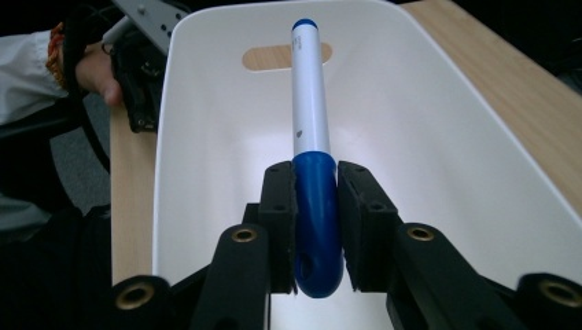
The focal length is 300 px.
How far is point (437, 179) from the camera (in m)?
0.22
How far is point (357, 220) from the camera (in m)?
0.08
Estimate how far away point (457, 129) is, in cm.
19.3
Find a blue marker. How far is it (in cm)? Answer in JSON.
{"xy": [317, 244], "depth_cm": 8.9}
